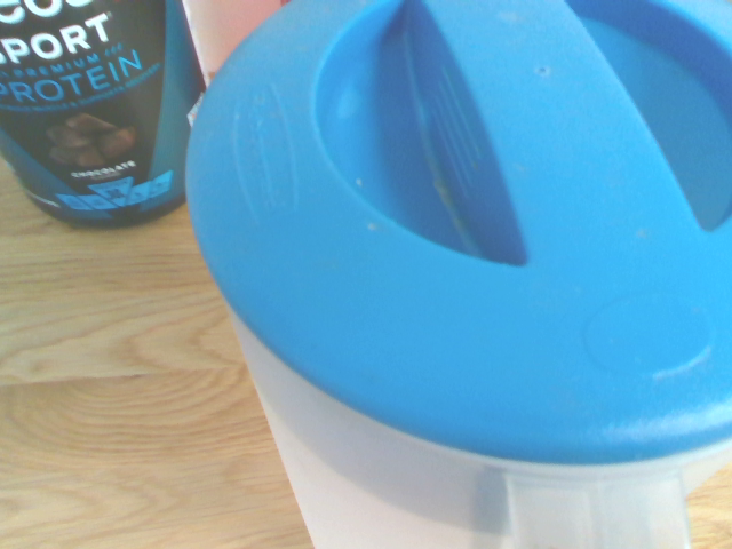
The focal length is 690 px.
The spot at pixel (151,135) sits 0.354 meters from the camera.
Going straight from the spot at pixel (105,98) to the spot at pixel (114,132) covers 0.022 meters.
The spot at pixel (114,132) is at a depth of 0.340 meters.
